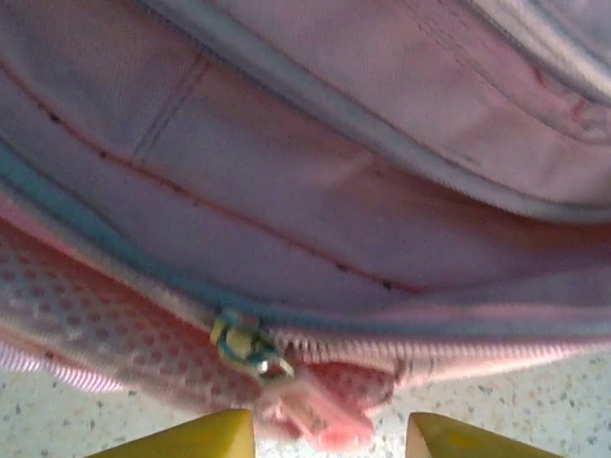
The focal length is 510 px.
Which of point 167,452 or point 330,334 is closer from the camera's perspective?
point 167,452

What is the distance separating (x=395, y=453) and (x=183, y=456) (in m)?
0.127

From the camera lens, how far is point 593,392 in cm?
19.8

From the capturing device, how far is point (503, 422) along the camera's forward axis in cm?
18.8

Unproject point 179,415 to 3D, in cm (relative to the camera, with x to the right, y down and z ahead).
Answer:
(-4.0, 5.9, 15.7)

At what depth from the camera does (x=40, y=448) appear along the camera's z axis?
0.489 feet

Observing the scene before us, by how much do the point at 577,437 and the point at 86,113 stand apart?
212 mm

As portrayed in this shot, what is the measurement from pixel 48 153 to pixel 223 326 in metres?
0.052

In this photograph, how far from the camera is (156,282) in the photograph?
0.346ft

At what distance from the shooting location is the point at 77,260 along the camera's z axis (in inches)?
4.34

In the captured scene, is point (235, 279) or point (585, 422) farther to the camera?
point (585, 422)

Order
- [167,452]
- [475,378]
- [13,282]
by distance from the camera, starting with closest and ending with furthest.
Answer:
1. [167,452]
2. [13,282]
3. [475,378]

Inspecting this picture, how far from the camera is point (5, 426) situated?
14.6 centimetres

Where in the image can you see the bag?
(401, 164)

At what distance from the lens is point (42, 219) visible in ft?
0.343

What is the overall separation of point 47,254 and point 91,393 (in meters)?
0.062

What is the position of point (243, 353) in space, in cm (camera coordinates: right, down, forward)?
(-1.3, 2.6, 10.5)

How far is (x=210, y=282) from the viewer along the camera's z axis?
10.9 centimetres
